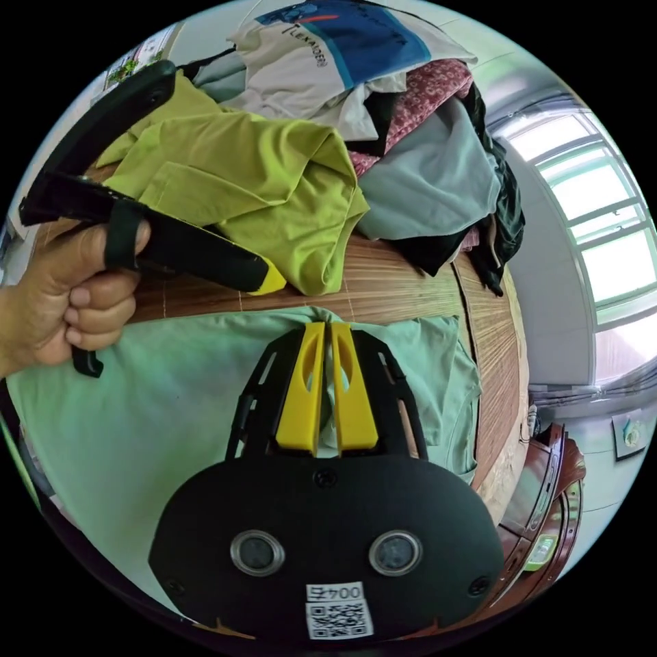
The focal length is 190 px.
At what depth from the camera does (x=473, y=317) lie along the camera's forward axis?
494 millimetres

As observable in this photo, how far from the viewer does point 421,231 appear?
31.7 cm

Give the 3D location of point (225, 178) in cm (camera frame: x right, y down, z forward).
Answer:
(-12.3, -19.1, 16.9)

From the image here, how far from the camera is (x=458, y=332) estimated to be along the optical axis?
1.411 ft

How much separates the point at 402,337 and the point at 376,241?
19.7 centimetres

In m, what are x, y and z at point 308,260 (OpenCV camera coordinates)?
(-0.024, -0.100, 0.247)

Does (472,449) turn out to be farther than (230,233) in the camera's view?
Yes

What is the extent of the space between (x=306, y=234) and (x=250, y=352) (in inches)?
6.66

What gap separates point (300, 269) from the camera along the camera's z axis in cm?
24.3

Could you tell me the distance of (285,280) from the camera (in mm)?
237

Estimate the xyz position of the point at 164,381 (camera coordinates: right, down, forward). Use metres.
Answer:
(-0.179, 0.052, 0.163)

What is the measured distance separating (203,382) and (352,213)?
32.2cm

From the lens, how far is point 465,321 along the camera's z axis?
18.29 inches

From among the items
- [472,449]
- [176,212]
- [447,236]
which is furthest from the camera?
[472,449]

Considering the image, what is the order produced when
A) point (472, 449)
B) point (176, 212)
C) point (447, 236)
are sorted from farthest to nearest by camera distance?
1. point (472, 449)
2. point (447, 236)
3. point (176, 212)

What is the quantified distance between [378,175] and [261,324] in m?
0.314

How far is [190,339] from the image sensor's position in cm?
18.3

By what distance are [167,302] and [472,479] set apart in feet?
3.041

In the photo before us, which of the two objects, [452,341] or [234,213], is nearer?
[234,213]

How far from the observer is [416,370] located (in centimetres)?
33.9

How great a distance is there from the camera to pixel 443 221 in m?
0.306

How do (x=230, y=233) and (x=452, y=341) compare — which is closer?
(x=230, y=233)

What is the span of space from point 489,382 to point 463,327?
27.5cm
